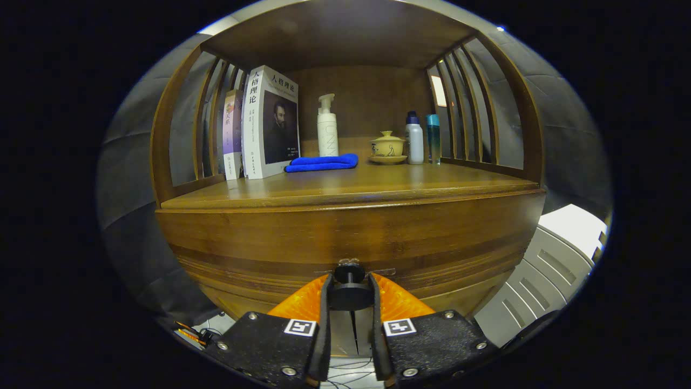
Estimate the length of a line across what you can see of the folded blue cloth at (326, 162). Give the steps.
True span ≈ 13.9 cm
Edges: (287, 165), (358, 160)
Span in pixels = √((358 - 287)² + (165 - 160)²) = 71 px
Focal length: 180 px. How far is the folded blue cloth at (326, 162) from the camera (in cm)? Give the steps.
Depth = focal length · true span / span in pixels = 180 · 13.9 / 71 = 35.2 cm
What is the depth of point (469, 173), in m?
0.226
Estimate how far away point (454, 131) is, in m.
0.339
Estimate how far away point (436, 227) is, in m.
0.141
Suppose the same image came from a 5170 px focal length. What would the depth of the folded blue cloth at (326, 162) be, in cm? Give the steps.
Depth = focal length · true span / span in pixels = 5170 · 13.9 / 71 = 1012.2 cm
